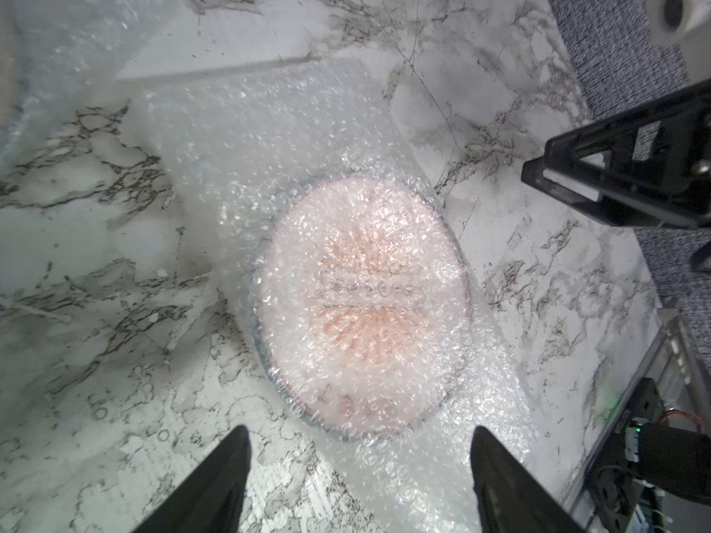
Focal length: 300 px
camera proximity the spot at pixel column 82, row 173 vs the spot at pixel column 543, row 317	The spot at pixel column 82, row 173.
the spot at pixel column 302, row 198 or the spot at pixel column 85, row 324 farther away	The spot at pixel column 302, row 198.
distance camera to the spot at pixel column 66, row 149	0.15 m.
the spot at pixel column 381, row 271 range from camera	0.20 m.
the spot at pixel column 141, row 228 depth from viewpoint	0.16 m.
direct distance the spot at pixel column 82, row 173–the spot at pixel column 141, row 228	0.04 m.
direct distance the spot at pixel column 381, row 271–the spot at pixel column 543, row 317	0.24 m.
